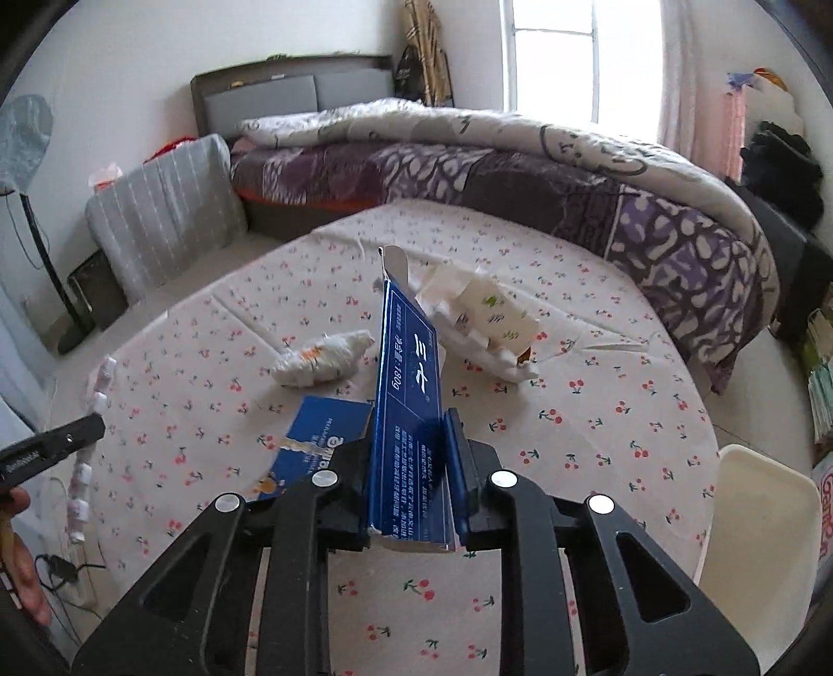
Can you tell whether the crumpled white wrapper is broader than 9 cm? No
How far away from the viewer does the flat blue packet sit? Use cm. Approximately 20.6 cm
Camera distance of the crumpled white wrapper? Use cm. Approximately 25.4 cm
